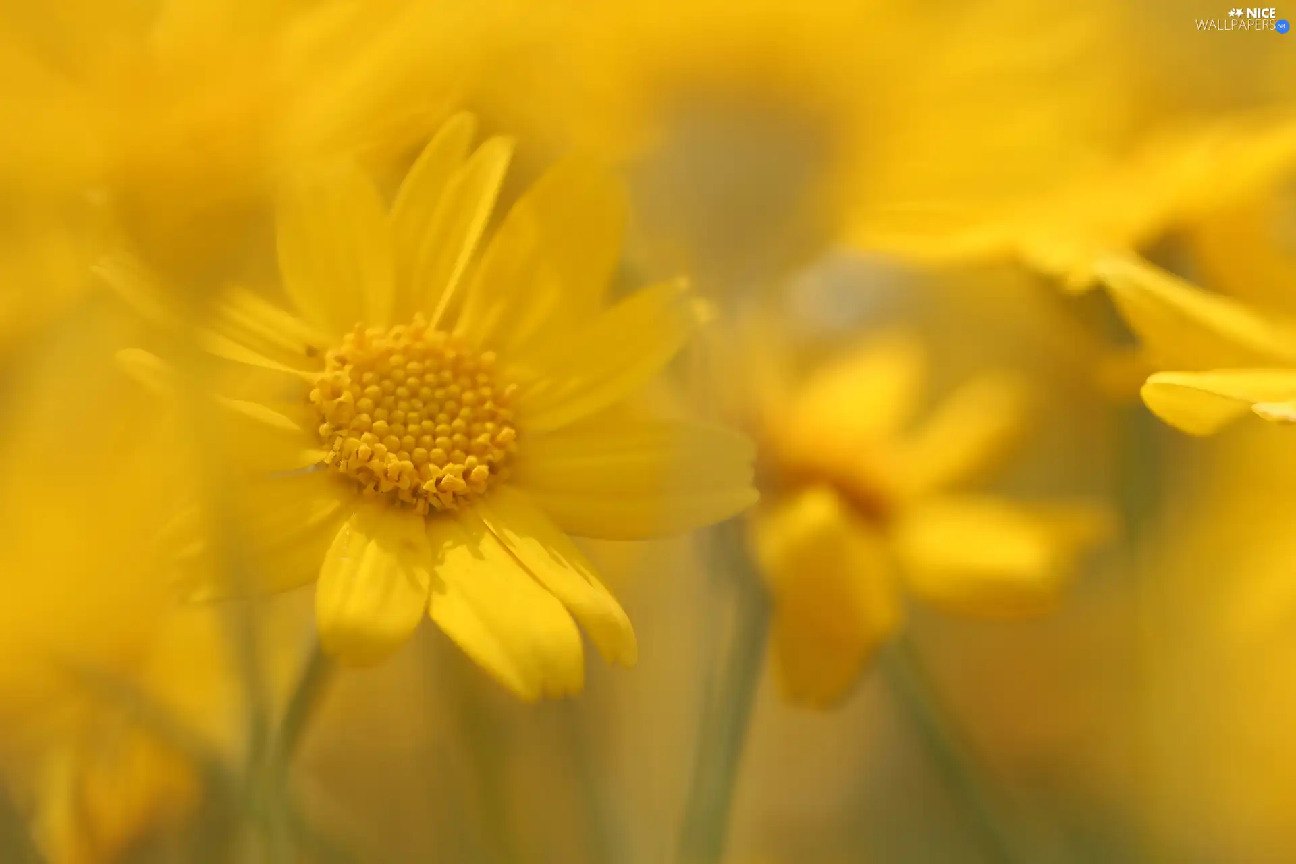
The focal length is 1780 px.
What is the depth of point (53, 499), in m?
0.116
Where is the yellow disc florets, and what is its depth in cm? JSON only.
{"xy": [415, 415], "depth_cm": 11.3}
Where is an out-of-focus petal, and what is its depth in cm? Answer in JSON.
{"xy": [636, 476], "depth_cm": 11.0}
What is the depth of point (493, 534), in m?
0.108
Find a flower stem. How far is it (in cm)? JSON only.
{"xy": [304, 701], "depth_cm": 10.7}
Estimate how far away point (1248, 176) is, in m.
0.142
